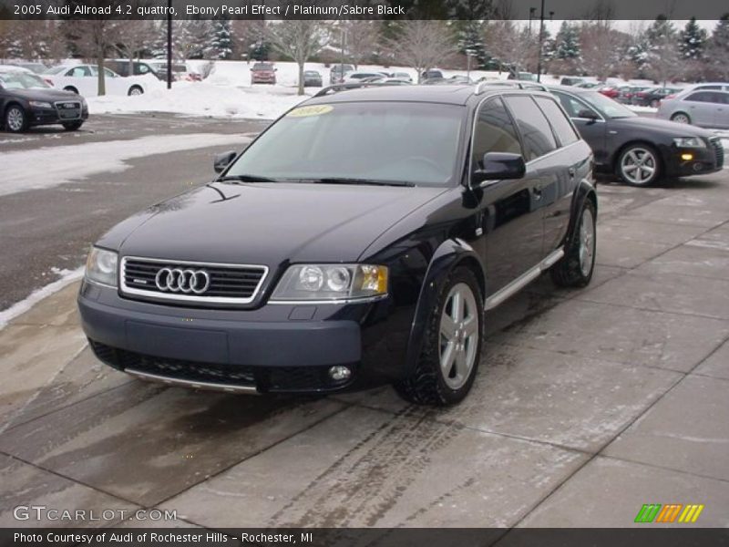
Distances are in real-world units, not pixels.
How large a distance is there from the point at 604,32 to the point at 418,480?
79269 millimetres

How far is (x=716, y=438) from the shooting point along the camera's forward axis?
160 inches

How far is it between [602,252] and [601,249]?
0.48ft

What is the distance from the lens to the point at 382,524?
3.31 m

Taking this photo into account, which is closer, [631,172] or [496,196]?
[496,196]

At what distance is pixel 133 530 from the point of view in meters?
3.30

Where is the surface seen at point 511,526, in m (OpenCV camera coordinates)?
(0.56, 0.97, 3.28)

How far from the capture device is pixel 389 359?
397 centimetres

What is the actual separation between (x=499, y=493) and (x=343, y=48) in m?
57.1

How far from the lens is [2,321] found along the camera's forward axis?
243 inches

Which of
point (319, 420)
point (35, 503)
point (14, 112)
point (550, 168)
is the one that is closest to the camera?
point (35, 503)

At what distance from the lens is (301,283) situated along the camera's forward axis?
3857 millimetres

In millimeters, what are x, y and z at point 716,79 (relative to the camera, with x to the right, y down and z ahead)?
(29310, -16115, 71500)

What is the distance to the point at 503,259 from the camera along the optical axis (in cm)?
520

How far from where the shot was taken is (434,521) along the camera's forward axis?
3328 millimetres

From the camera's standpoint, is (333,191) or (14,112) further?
(14,112)

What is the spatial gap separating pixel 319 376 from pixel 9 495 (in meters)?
1.40

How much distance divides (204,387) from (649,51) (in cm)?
8150

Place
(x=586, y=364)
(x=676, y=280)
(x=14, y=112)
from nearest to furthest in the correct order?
(x=586, y=364) < (x=676, y=280) < (x=14, y=112)

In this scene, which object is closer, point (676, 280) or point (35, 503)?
point (35, 503)

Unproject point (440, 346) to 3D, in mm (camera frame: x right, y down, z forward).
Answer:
(380, 366, 4289)

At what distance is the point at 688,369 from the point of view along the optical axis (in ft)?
16.5

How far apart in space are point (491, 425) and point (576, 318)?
210 centimetres
